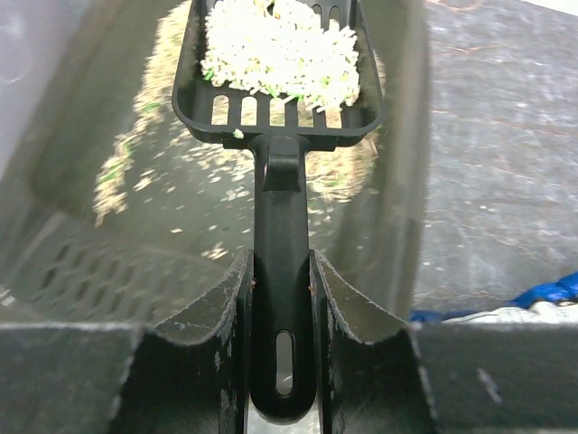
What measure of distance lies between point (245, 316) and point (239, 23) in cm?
16.9

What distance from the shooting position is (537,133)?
33.9cm

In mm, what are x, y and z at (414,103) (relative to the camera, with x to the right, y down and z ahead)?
(82, -74, 227)

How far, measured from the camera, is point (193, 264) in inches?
8.01

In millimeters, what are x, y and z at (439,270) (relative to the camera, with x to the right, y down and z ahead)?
(121, 42, 280)

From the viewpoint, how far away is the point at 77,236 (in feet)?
0.664

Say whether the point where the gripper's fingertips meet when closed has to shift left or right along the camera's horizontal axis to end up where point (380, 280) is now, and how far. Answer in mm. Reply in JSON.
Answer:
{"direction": "right", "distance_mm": 52}

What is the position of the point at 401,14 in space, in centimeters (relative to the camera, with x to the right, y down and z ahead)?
(9.5, -17.0, 29.2)

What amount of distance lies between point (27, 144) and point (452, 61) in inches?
15.18

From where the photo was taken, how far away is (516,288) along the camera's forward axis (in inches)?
10.92

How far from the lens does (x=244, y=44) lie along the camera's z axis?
195 mm

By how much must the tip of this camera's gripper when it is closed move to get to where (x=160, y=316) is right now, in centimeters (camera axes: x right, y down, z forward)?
(-6.5, 3.4, 3.7)

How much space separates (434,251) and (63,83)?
29.5 centimetres

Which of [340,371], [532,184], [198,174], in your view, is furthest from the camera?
[532,184]

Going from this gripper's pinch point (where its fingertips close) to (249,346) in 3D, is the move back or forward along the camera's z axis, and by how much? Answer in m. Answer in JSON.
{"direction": "back", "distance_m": 0.038}

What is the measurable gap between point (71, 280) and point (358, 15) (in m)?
0.219

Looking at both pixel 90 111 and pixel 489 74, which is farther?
pixel 489 74

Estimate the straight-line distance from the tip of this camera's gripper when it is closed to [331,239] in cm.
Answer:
13.6

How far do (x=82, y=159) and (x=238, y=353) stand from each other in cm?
27.0

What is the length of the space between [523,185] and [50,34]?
15.36 inches

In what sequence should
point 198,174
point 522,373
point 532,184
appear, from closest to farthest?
1. point 522,373
2. point 198,174
3. point 532,184

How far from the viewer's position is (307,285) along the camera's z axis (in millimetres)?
132

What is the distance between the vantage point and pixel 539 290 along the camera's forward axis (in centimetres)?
22.8

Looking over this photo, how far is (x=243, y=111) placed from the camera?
19.4cm

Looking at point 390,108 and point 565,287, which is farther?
point 390,108

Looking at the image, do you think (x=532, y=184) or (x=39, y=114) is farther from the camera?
(x=532, y=184)

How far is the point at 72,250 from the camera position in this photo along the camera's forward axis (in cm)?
19.8
